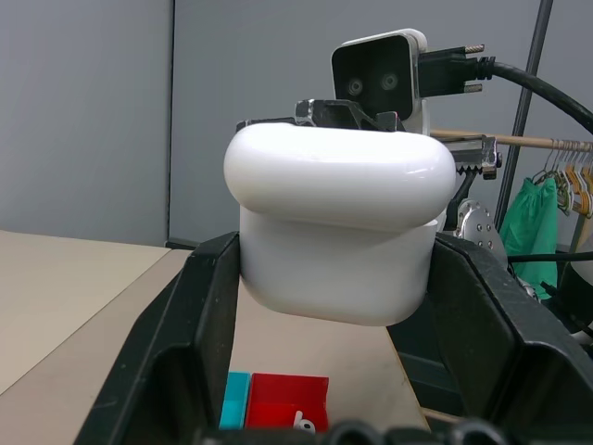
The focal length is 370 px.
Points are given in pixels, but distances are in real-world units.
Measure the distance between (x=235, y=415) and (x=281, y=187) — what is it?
300 millimetres

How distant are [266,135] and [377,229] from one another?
3.2cm

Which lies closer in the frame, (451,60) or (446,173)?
(446,173)

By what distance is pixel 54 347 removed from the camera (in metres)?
0.408

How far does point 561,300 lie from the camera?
10.91 inches

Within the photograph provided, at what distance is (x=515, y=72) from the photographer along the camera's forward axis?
0.167 meters

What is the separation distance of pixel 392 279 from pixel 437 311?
13mm

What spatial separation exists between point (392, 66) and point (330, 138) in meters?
0.114

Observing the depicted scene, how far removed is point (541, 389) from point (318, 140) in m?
0.062

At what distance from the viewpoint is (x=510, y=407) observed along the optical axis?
0.066m

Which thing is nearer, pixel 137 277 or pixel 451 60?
pixel 451 60

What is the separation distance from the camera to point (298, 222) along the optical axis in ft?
0.284

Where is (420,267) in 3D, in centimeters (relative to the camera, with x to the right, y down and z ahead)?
(3.0, 1.1, 8.9)

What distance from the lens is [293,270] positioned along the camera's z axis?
0.093m

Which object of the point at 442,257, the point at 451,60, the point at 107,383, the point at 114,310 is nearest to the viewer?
the point at 107,383

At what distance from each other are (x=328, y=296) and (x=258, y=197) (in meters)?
0.032

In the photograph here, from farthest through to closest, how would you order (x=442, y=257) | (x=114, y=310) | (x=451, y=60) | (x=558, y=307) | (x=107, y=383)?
(x=114, y=310) → (x=558, y=307) → (x=451, y=60) → (x=442, y=257) → (x=107, y=383)

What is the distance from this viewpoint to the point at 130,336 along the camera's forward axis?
0.066 meters

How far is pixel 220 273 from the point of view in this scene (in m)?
0.080

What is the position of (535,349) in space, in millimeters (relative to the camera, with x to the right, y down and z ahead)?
(40, 21, 60)

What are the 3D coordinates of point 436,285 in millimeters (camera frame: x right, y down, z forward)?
(34, 15, 90)

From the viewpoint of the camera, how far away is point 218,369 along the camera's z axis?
72 millimetres
